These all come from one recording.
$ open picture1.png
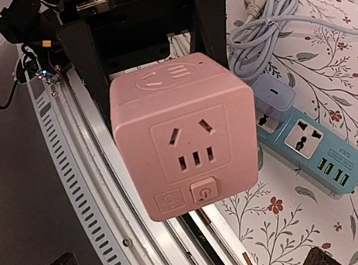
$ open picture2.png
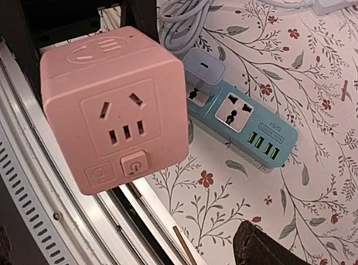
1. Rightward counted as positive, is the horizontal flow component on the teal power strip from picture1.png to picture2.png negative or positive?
negative
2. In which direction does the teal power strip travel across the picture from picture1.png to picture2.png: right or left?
left
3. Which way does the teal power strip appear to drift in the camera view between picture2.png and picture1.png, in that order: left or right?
right
